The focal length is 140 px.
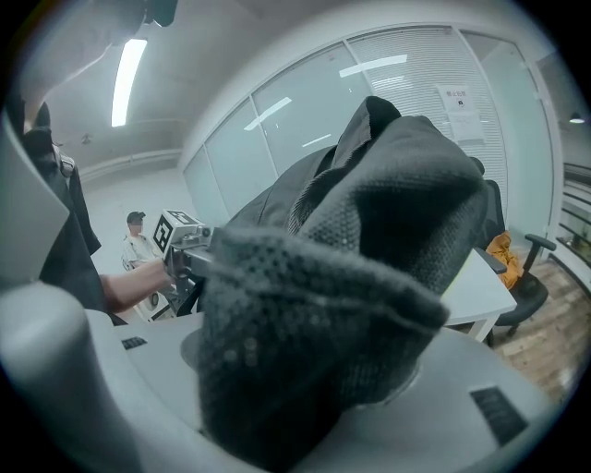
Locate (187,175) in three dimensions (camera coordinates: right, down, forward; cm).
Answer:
(-210.5, -119.1, 219.9)

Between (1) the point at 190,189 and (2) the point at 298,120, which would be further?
(1) the point at 190,189

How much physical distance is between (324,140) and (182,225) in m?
1.248

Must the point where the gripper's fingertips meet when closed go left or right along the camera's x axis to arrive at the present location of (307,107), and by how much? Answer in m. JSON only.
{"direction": "right", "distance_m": 0.114}

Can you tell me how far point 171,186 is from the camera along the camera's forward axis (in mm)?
2133

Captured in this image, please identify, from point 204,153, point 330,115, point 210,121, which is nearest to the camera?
point 330,115

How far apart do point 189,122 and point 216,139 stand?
95.8cm

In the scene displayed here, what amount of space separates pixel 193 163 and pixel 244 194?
1.418 meters

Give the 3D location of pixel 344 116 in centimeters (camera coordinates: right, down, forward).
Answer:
(39.8, -96.9, 89.6)

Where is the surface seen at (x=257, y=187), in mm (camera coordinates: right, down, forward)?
(-456, -568, 1568)

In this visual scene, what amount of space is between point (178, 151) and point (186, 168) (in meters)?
0.405

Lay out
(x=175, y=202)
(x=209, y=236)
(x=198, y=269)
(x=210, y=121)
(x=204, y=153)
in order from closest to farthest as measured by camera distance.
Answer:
(x=198, y=269) → (x=209, y=236) → (x=210, y=121) → (x=204, y=153) → (x=175, y=202)

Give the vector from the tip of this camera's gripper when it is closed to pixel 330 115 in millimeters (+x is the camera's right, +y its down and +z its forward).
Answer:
(294, -1068, 830)

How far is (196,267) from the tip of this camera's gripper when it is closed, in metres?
0.169

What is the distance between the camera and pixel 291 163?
127.4 cm

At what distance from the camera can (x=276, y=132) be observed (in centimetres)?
119.6

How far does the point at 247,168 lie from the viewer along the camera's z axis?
4.988 feet

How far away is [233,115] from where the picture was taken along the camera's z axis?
1.313m

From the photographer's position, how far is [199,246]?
0.749 ft

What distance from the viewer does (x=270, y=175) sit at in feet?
4.665

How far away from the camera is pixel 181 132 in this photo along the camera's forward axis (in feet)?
6.042

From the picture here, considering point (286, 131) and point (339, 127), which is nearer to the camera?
point (339, 127)

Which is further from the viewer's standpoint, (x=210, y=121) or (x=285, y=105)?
(x=210, y=121)

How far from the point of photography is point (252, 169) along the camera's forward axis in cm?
149.7

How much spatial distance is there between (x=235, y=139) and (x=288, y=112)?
0.761m

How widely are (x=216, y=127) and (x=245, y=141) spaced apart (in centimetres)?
64.2
